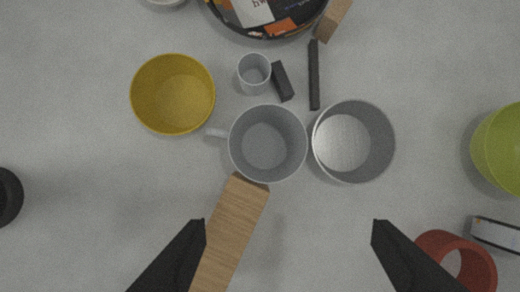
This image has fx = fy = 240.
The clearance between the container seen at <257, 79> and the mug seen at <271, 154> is 3cm.
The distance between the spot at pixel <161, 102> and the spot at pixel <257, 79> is 15cm.
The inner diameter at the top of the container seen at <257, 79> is 4cm.
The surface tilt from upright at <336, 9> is 90°.
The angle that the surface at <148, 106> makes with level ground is 68°.
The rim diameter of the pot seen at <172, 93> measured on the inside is 11cm.
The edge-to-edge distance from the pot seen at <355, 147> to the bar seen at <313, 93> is 1cm.
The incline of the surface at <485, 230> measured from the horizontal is 86°.
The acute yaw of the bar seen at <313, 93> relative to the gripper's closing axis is 89°.
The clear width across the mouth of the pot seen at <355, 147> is 11cm.
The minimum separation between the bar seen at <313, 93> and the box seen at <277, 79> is 3cm.
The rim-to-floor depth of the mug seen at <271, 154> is 10cm.
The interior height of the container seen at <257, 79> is 6cm.
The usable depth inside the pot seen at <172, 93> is 5cm.
